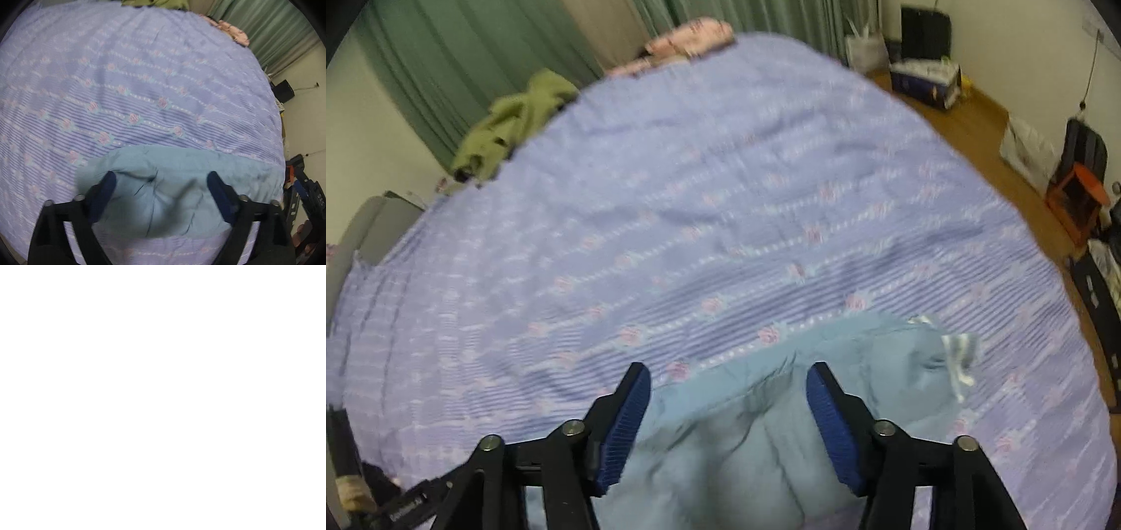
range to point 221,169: 0.220 m
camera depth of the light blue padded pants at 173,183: 0.179 m
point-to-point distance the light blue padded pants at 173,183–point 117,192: 0.084 m
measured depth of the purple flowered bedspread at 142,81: 0.240 m
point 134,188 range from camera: 0.162 m
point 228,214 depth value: 0.060 m
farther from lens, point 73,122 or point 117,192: point 73,122
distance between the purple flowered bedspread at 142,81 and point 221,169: 0.239 m
